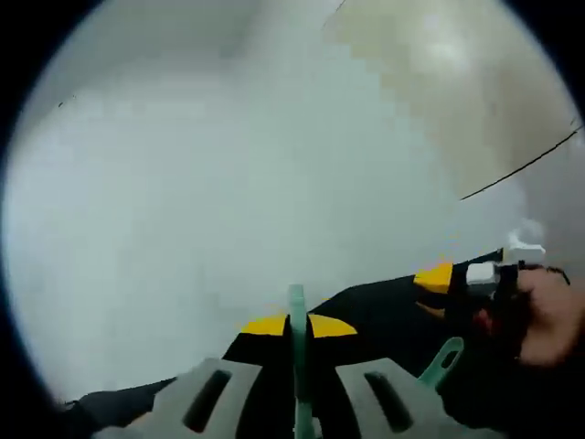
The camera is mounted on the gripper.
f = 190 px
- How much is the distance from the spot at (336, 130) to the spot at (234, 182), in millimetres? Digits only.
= 411
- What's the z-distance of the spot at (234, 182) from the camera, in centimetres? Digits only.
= 67.8
